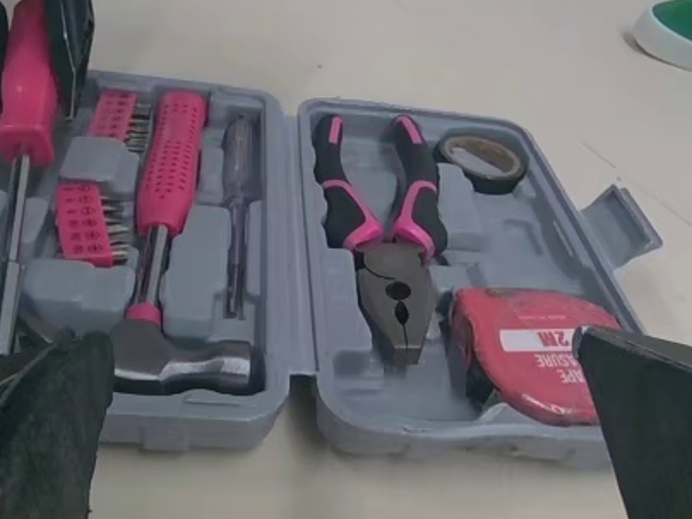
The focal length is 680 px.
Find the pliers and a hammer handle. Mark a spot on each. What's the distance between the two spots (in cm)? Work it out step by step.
Pliers: at (398, 298), depth ≈ 24.8 cm
Hammer handle: at (170, 178), depth ≈ 27.1 cm
Difference in the image plane ≈ 10.0 cm
Depth difference = 27.1 − 24.8 = 2.3 cm
Distance = √(difference in the image plane² + depth difference²) = √(10.0² + 2.3²) = 10.3 cm
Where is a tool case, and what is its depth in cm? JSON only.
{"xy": [524, 238], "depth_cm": 29.0}
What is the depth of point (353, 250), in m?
0.26
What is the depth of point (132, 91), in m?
0.32
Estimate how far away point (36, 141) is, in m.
0.25
